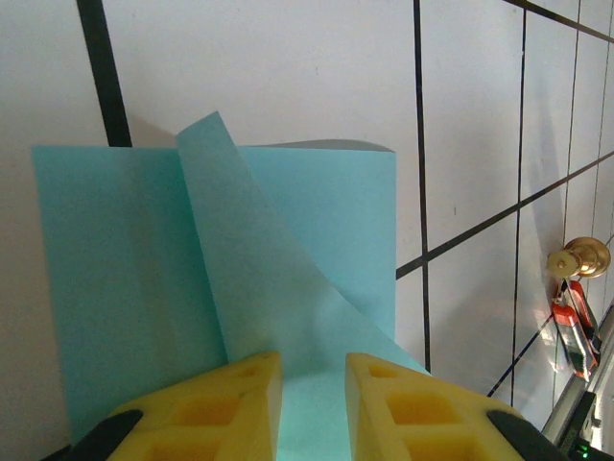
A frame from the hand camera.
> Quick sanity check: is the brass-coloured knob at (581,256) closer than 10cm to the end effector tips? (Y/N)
N
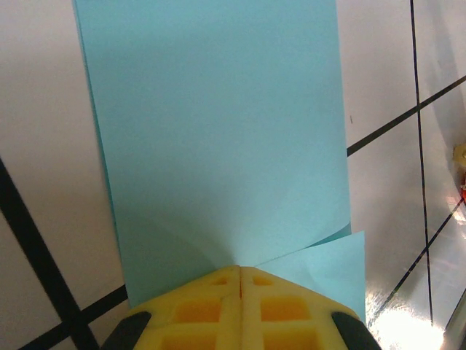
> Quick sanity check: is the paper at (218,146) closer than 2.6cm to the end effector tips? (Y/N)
N
